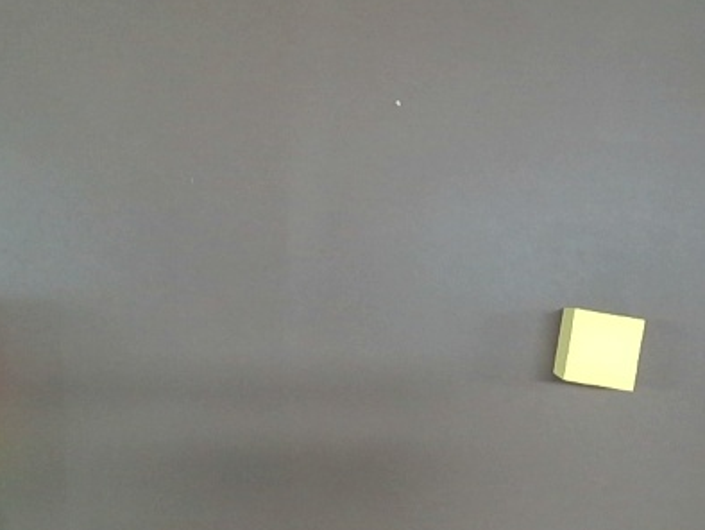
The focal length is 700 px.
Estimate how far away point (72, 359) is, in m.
0.66
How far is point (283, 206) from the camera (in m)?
0.66
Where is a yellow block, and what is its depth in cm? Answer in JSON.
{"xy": [598, 344], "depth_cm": 58.7}
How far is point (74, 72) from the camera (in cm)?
66.0
